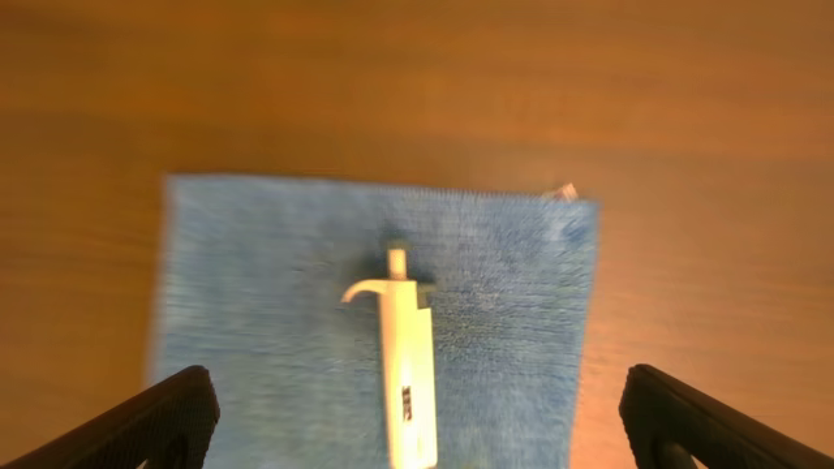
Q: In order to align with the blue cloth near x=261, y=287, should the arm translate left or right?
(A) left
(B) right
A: (A) left
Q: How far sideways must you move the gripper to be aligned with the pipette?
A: 9 millimeters to the left
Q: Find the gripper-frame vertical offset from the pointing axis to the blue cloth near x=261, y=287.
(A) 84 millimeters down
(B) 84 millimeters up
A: (A) 84 millimeters down
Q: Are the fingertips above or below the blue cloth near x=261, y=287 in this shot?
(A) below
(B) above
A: (A) below
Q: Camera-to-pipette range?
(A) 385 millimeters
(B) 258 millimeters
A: (B) 258 millimeters
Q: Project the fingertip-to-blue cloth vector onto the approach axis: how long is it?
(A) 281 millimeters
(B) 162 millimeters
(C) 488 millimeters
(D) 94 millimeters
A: (B) 162 millimeters
